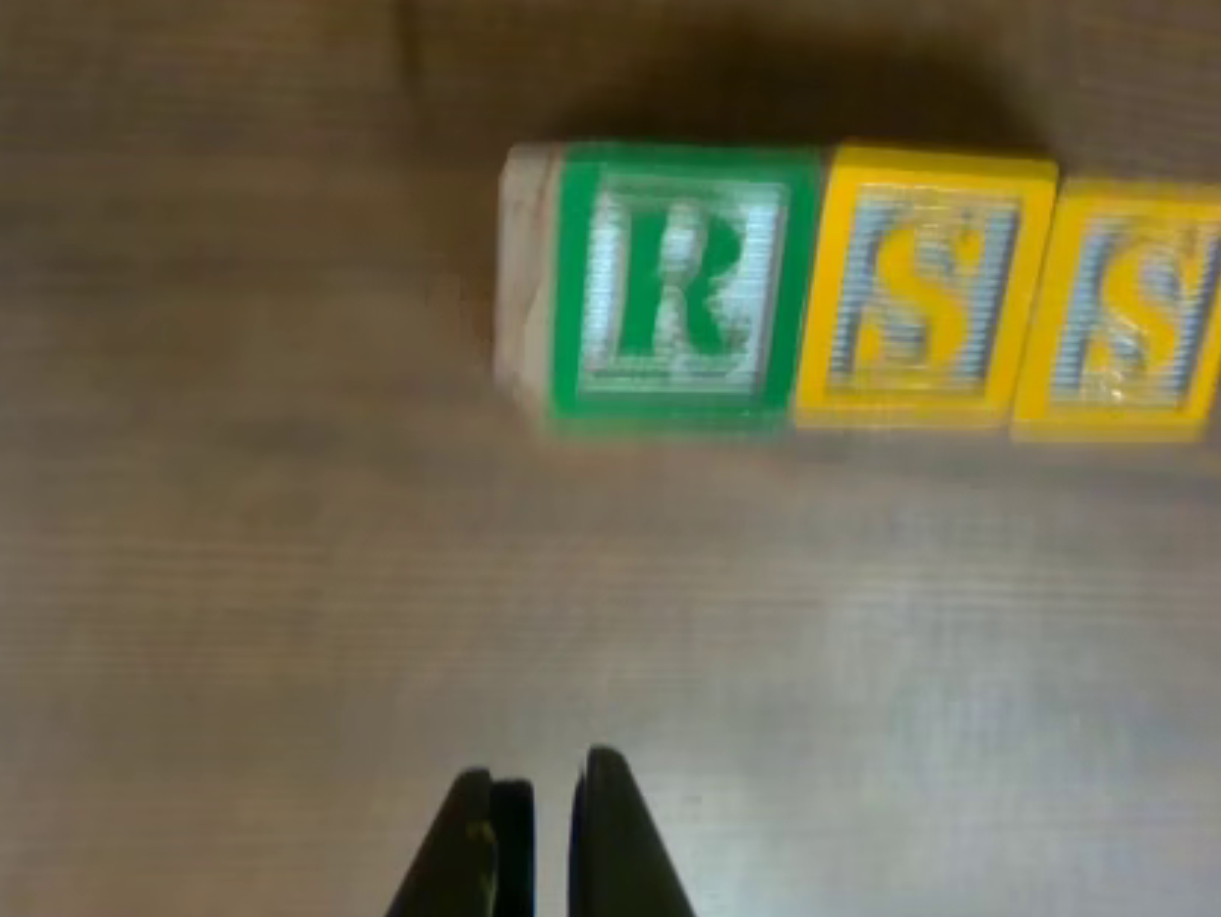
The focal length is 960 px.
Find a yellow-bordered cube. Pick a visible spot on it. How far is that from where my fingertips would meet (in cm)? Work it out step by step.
Where the fingertips would meet: at (503, 819), depth ~ 9.5 cm
Yellow-bordered cube: at (936, 216), depth ~ 11.5 cm
Ahead = object depth - fingertip depth = 11.5 - 9.5 = 2.0 cm
Right of the fingertips ~ 5.2 cm
Down from the fingertips ~ -6.6 cm
Distance = sqrt(ahead**2 + right**2 + down**2) = sqrt(2.0**2 + 5.2**2 + (-6.6)**2) = 8.6 cm
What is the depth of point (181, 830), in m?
0.16
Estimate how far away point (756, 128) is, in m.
0.14
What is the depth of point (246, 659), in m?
0.15
